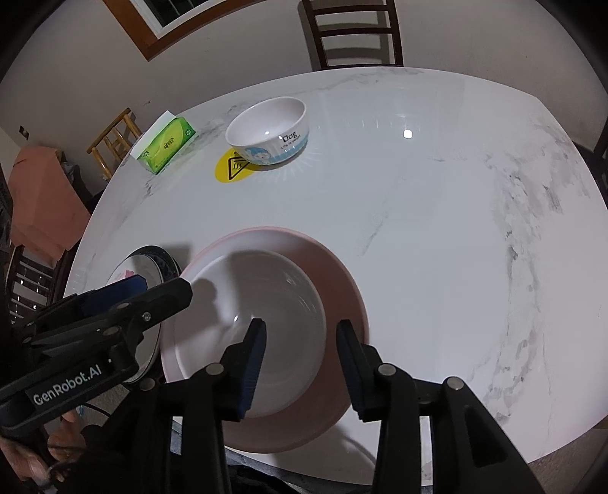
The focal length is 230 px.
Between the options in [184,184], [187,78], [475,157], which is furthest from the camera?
[187,78]

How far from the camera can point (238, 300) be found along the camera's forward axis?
0.177 meters

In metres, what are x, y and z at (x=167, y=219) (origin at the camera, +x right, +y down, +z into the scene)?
(-0.219, -0.072, 0.336)

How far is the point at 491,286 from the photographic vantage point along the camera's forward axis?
16.7cm

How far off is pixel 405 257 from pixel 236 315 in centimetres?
16.0

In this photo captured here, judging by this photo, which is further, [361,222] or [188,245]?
[188,245]

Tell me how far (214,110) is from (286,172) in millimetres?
376

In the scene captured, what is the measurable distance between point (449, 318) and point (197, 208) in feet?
1.135

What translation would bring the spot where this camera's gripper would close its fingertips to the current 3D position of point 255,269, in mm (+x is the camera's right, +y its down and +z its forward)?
(-33, -31, 37)

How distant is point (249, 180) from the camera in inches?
12.09

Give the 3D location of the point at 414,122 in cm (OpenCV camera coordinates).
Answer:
(16.9, -20.8, 27.1)

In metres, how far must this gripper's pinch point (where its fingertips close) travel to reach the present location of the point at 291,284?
0.037

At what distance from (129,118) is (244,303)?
1558 mm

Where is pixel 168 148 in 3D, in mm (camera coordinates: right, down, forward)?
(-285, -247, 402)

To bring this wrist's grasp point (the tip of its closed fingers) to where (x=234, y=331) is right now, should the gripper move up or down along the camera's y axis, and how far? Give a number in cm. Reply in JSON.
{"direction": "down", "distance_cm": 2.0}

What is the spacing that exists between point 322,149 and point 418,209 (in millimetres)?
156

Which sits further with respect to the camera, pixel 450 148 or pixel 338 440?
pixel 450 148

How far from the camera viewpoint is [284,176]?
29.0cm

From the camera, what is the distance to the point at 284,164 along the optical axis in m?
0.300

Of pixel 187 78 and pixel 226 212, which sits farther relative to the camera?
pixel 187 78

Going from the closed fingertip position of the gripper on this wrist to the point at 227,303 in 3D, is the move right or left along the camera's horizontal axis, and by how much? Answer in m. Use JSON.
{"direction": "left", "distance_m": 0.059}

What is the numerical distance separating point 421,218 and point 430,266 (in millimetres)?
54

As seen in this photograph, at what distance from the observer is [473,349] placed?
6.05 inches

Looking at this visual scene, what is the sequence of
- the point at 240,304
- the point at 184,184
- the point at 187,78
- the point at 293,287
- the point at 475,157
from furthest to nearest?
the point at 187,78 → the point at 184,184 → the point at 475,157 → the point at 240,304 → the point at 293,287

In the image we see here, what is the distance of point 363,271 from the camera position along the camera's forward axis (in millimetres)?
213

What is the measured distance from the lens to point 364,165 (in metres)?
0.261

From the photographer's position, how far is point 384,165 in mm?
254
